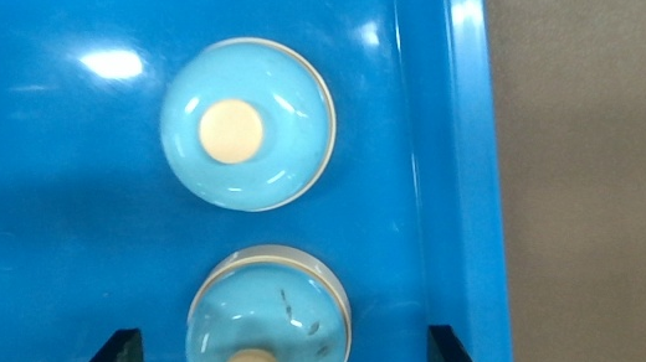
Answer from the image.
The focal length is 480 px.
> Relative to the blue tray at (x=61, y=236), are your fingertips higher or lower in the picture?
lower
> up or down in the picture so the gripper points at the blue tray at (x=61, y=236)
up
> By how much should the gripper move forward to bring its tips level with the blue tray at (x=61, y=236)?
roughly 4.0cm
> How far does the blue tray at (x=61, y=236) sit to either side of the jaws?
9.6cm to the left
